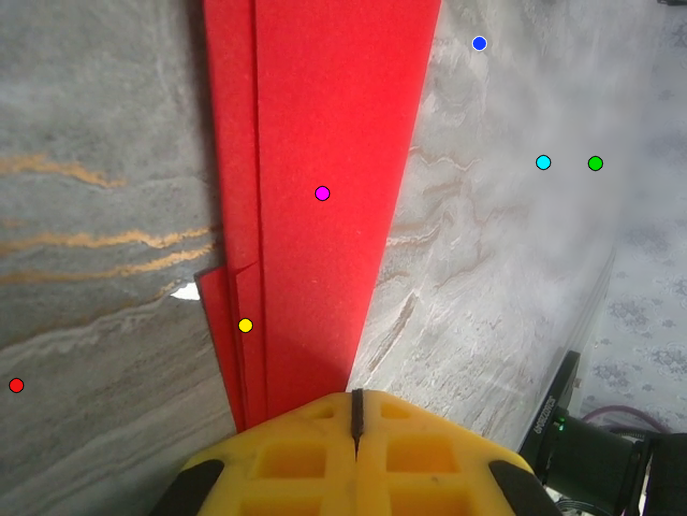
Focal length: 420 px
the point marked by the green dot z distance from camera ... 29 centimeters
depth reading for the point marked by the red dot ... 4 centimeters
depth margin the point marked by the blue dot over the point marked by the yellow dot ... 4 centimeters
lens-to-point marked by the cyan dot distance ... 18 centimeters
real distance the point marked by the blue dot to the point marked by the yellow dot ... 9 centimeters
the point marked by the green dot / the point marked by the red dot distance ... 33 centimeters
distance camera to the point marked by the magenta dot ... 7 centimeters
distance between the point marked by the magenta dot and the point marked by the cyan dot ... 15 centimeters
